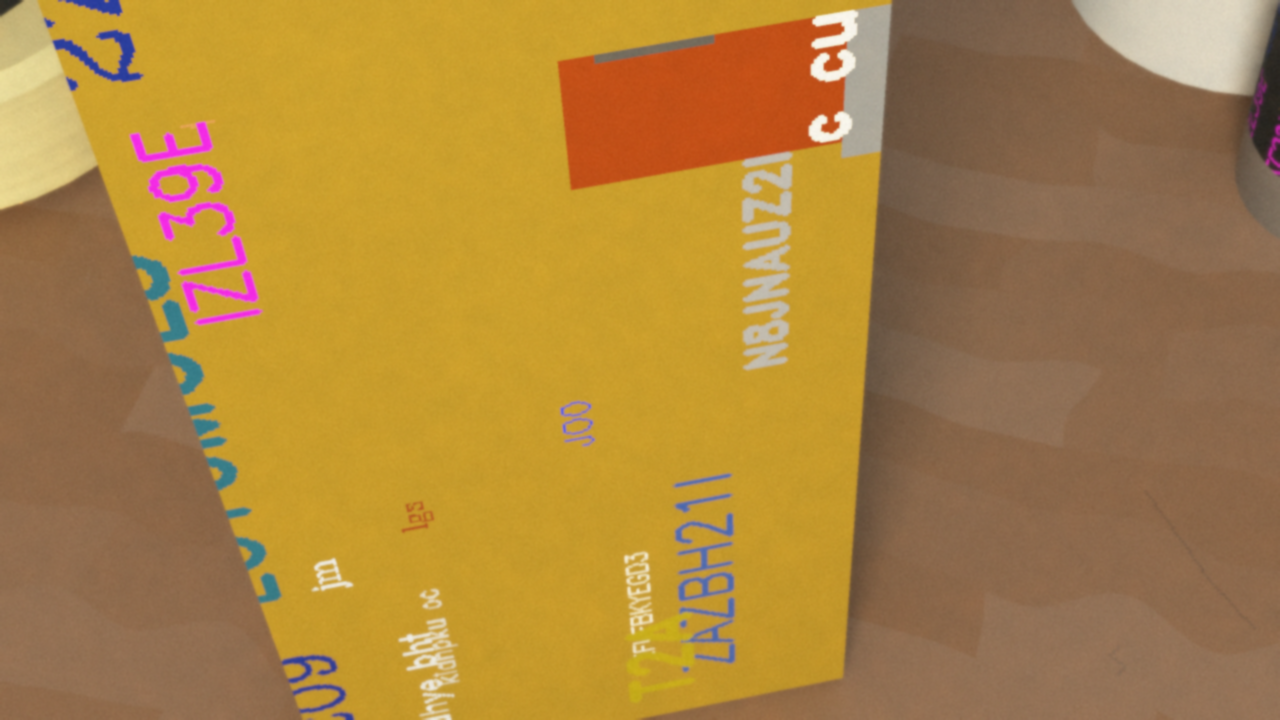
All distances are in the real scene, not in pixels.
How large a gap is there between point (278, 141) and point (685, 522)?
0.101 m

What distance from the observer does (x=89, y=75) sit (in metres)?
0.209

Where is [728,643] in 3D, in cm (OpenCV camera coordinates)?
(1.4, 4.6, 32.7)

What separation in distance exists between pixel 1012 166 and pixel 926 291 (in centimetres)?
3.9

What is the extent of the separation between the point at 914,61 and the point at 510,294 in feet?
0.694

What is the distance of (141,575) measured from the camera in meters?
0.364

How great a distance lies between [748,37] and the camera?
0.733 feet

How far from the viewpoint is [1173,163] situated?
0.416 meters

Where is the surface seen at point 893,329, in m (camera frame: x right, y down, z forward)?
(0.050, -0.006, 0.392)

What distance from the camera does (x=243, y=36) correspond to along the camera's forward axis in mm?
209

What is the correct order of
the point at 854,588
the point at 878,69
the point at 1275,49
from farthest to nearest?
the point at 1275,49 → the point at 854,588 → the point at 878,69

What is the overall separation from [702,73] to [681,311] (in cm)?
4.1

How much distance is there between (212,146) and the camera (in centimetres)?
22.0

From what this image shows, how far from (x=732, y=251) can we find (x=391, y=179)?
46 millimetres

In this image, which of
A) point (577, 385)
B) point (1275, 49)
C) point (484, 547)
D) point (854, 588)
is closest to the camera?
point (577, 385)

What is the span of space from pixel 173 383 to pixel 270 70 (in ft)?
0.619

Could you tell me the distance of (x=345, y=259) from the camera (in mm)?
238

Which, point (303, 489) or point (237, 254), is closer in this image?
point (237, 254)

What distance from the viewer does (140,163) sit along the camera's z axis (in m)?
0.220

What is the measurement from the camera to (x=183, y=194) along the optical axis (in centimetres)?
22.5

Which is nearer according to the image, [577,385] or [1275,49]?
[577,385]

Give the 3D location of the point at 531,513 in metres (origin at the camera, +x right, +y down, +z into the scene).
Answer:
(-0.016, 0.022, 0.287)

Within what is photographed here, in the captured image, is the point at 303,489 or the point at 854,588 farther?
the point at 854,588
